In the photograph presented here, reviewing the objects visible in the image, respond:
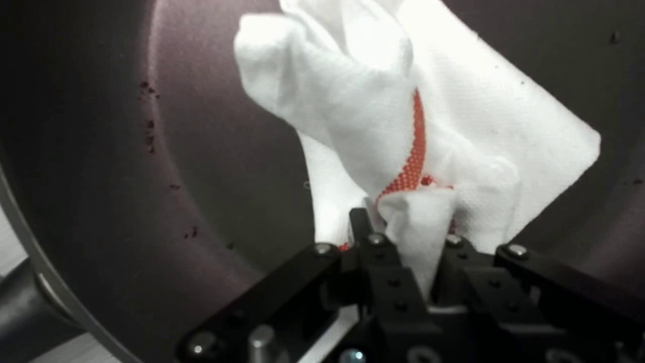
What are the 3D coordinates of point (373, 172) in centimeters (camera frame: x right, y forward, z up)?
(2.1, 15.1, 0.4)

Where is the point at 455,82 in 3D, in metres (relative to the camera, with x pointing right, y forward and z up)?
(0.053, 0.147, 0.040)

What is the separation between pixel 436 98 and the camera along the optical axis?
5.96 inches

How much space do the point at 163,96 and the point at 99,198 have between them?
0.06 metres

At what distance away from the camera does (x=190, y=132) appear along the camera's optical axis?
183 mm

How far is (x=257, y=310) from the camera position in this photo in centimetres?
9.2

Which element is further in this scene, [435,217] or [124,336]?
[124,336]

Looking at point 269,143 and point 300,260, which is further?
point 269,143

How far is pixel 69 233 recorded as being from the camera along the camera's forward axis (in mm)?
170

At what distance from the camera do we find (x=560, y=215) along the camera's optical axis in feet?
0.57

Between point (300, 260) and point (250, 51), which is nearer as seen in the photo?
point (300, 260)

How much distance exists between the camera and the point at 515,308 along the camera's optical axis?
8.6cm

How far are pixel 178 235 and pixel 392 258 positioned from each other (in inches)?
4.91

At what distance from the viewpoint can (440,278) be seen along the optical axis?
123 millimetres

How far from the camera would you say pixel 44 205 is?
166mm

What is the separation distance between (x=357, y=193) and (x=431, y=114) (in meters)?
0.05

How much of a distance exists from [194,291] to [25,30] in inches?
5.42
